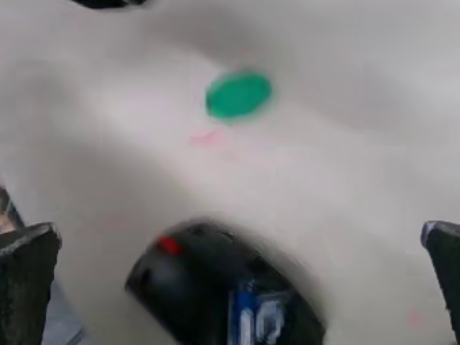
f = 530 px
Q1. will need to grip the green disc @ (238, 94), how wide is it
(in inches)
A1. 1.7 inches

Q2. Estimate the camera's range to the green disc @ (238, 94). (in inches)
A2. 13.5 inches

